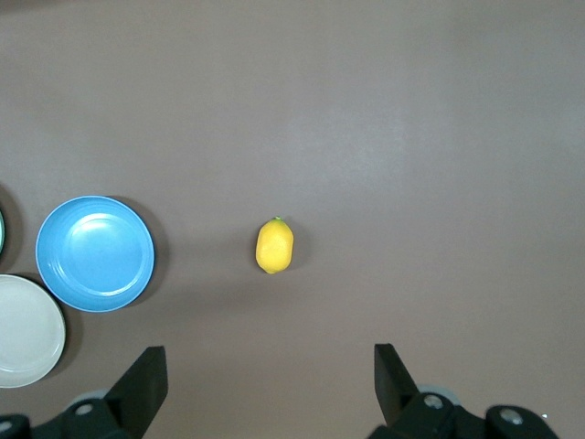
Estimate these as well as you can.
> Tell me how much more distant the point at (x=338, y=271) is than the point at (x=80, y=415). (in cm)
51.2
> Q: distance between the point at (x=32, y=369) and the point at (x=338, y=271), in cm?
55.8
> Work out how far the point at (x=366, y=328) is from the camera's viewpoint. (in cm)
61.9
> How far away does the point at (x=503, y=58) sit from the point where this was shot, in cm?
58.1
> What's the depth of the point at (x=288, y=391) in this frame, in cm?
62.9
